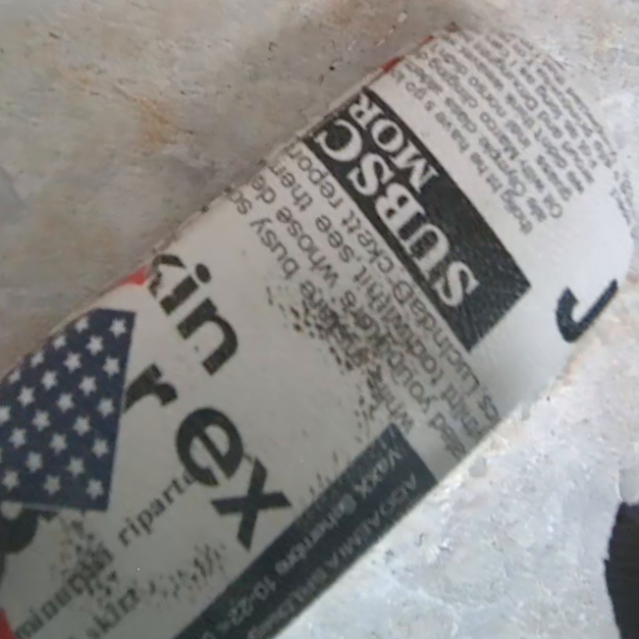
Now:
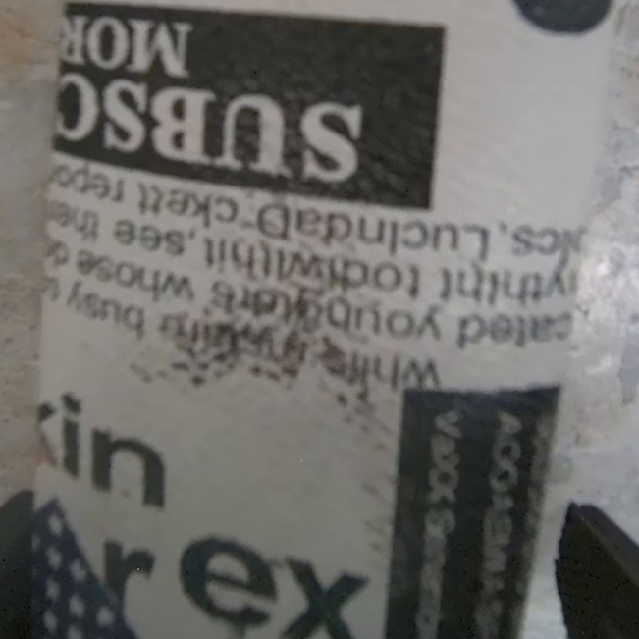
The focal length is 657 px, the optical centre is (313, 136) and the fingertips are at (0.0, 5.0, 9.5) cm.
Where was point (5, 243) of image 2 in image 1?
[114, 275]
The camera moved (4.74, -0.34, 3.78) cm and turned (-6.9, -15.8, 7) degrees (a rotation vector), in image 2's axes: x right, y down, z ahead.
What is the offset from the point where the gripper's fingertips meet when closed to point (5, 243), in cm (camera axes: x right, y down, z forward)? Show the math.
Match in image 1: (114, 275)
Lens distortion: small
Without the rotation = (114, 275) rotated by (6.9, 15.8, -7) degrees = (315, 201)
Parallax in x = 315 - 5 = 310 px
Pixels from centre = 315 - 313 = 2 px
Depth = (focal length * move right - pixels from centre * move ahead) / parallax = (657 * 4.74 - 2 * 3.78) / 310 = (3114.18 - 7.56) / 310 = 3106.62 / 310 = 10.0 cm
Right of the camera = (x - centre x) * depth / focal length = (5 - 313) * 10.0 / 657 = -4.7 cm
Down from the camera = (y - centre y) * depth / focal length = (243 - 136) * 10.0 / 657 = 1.6 cm
Offset = (right, down, depth) - fingertips = (-4.7, 1.6, 10.0) - (0.0, 5.0, 9.5) = (-4.7, -3.4, 0.5) cm
Between the fingers? no
